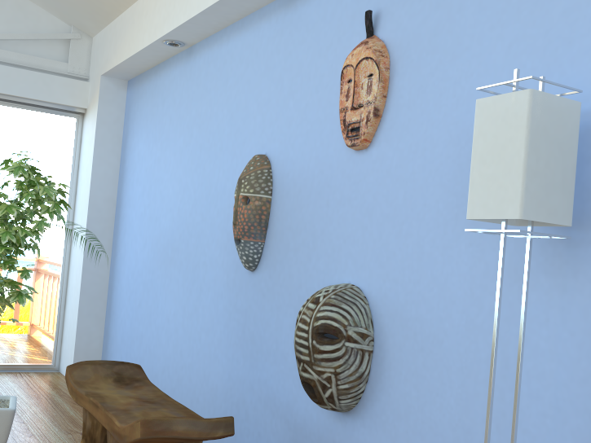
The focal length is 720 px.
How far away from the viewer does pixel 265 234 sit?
3224 millimetres

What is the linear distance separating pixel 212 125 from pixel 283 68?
2.50 ft

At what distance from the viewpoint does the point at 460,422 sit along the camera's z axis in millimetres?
2083

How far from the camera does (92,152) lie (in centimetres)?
521

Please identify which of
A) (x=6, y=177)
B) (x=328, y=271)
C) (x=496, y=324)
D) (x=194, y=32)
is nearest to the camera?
(x=496, y=324)

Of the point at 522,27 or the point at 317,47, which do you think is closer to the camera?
the point at 522,27

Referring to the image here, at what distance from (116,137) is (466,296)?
3.73 metres

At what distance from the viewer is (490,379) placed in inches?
67.9

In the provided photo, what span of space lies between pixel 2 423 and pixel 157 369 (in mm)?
1144

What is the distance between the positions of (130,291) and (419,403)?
2.94m

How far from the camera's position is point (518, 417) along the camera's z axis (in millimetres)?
1905

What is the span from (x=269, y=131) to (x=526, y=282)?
5.78 ft

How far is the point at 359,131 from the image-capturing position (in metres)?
2.62

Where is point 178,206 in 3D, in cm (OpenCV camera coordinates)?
(-67, -9, 418)

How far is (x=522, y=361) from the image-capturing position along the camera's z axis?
5.81ft

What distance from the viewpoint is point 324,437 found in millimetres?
2668

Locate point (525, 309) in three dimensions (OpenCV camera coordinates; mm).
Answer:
(565, 216, 1777)

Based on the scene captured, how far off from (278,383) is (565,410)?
1.44 meters

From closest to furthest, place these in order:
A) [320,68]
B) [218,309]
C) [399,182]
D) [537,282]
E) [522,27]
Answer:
[537,282], [522,27], [399,182], [320,68], [218,309]

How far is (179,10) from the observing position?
12.8ft

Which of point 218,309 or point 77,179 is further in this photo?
point 77,179

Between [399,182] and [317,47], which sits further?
[317,47]

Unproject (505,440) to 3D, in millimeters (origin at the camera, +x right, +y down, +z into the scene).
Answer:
(565, 591, 1934)
